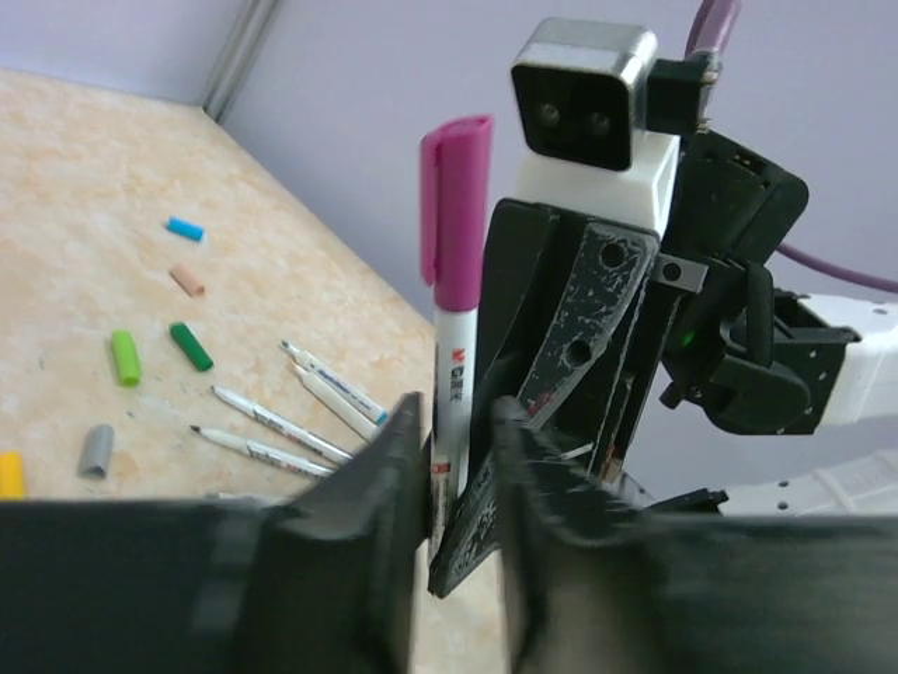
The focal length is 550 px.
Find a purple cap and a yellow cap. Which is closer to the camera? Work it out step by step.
Purple cap: at (456, 148), depth: about 9.4 cm
Yellow cap: at (10, 459), depth: about 26.3 cm
Depths: 9.4 < 26.3
Answer: purple cap
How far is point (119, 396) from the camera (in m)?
0.337
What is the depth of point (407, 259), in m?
0.739
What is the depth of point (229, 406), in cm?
38.8
